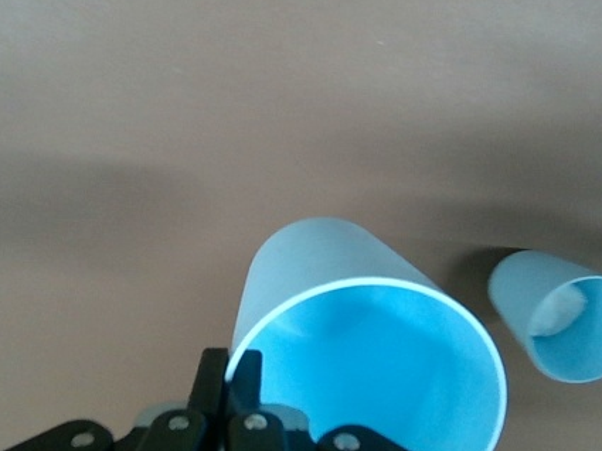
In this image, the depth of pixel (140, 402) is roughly 45 cm.
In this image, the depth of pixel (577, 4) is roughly 40 cm.
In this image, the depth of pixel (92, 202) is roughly 40 cm.
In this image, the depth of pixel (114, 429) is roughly 45 cm.
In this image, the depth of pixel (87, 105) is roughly 38 cm.
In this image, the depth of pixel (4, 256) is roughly 40 cm.
